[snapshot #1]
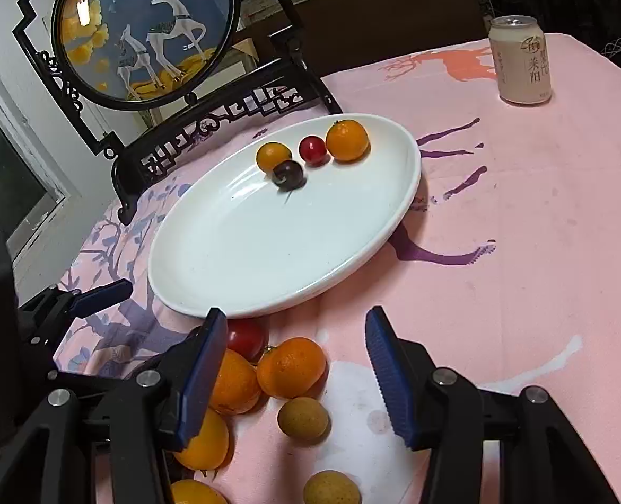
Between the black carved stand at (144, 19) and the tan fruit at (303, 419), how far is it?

517 mm

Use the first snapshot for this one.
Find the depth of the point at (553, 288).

147 mm

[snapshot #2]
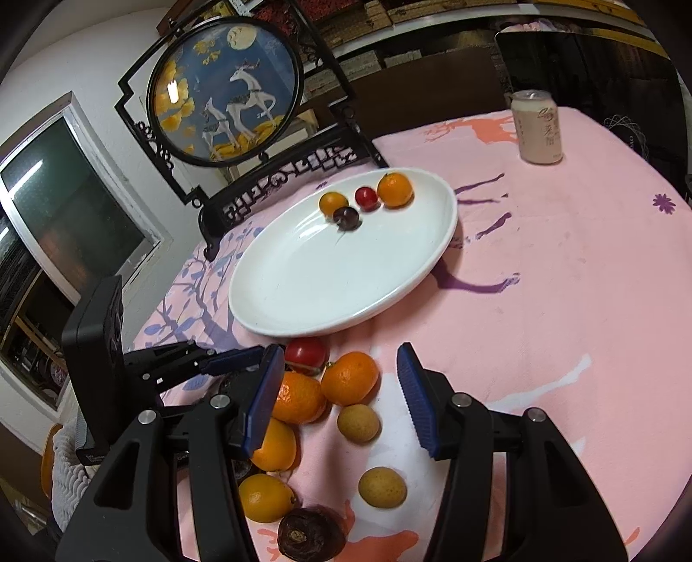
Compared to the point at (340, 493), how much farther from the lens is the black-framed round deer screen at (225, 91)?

222 mm

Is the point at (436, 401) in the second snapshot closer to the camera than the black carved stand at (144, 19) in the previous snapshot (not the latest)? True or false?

True

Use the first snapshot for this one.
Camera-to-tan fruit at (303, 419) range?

149 mm

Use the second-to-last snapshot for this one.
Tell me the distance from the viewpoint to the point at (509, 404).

73 mm

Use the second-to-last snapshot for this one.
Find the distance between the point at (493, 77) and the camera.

324 mm

